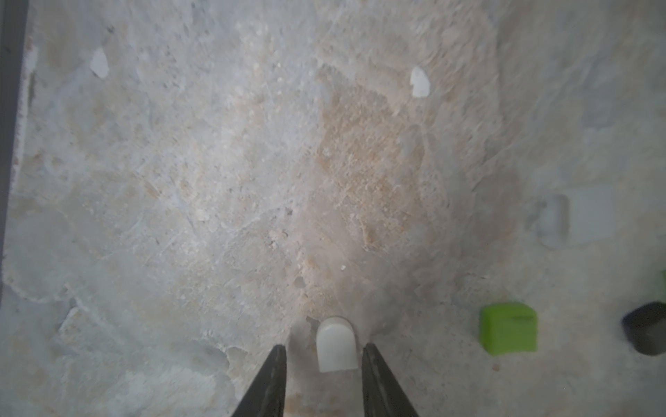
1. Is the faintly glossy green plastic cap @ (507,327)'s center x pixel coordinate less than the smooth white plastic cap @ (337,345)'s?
No.
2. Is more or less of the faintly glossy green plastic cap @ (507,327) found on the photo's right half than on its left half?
More.
